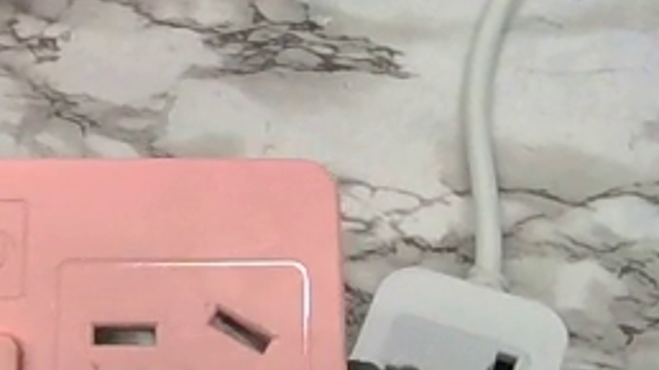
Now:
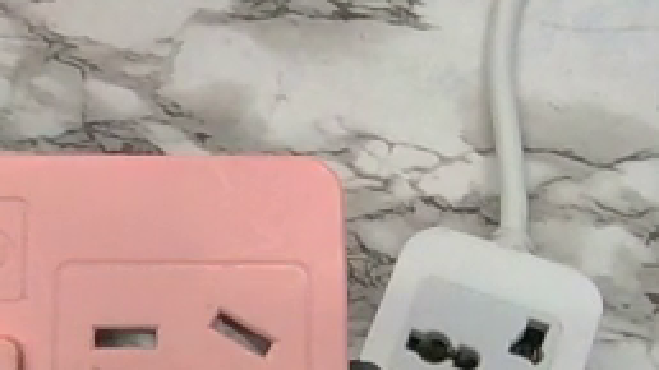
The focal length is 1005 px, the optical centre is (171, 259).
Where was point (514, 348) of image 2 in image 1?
out of view
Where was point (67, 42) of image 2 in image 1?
[68, 99]
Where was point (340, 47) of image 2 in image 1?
[325, 97]
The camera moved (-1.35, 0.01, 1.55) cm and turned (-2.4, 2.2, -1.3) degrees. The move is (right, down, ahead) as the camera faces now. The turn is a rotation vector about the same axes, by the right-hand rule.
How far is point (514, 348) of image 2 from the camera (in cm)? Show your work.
In image 1: out of view, so can't triangulate
Depth by eye ≈ 23.2 cm
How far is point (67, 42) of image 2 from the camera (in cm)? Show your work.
In image 1: (68, 99)
Lens distortion: small
Without the rotation = (68, 99) rotated by (2.4, -2.2, 1.3) degrees = (32, 52)
Shift in x = 32 − 67 = -35 px
Pixels from centre = 32 − 171 = -139 px
Depth = (focal length × move right − pixels from centre × move ahead) ÷ shift = (1005 × (-1.35) − (-139) × 1.55) ÷ (-35) = (-1356.75 − (-215.45)) ÷ (-35) = -1141.3 ÷ (-35) = 32.6 cm
